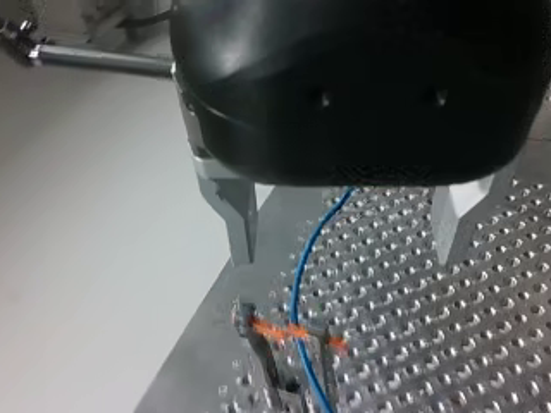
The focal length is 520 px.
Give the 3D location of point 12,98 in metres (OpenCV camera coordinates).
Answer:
(-1.062, -0.436, 2.209)

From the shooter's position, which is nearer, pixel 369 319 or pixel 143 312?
pixel 369 319

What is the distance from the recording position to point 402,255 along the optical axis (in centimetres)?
40.3

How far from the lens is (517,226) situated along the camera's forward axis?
410 millimetres

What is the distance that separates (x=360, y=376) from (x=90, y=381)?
3.356ft

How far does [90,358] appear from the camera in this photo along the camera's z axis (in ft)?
4.078

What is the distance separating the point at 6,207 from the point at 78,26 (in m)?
0.931

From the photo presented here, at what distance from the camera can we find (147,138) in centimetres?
187.9

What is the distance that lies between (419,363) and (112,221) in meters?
1.388

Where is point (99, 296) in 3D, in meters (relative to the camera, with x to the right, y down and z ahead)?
(-0.456, 0.235, 1.386)

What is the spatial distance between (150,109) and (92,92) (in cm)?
32.2

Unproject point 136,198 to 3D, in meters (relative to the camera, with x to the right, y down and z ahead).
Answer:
(-0.428, -0.024, 1.654)

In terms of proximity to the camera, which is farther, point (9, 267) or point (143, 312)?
point (9, 267)

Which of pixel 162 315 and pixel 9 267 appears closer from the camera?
pixel 162 315

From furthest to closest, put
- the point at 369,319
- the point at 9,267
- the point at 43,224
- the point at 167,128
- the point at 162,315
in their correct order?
1. the point at 167,128
2. the point at 43,224
3. the point at 9,267
4. the point at 162,315
5. the point at 369,319

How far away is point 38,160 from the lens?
1862 mm

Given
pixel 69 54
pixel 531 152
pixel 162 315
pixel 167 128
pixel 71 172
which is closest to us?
pixel 531 152

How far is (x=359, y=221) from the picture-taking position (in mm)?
437

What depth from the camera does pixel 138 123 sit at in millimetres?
1959

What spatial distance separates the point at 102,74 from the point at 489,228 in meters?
2.139

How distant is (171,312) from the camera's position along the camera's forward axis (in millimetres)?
1328

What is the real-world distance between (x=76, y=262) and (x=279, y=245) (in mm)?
1197

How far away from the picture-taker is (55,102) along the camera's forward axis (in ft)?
7.033
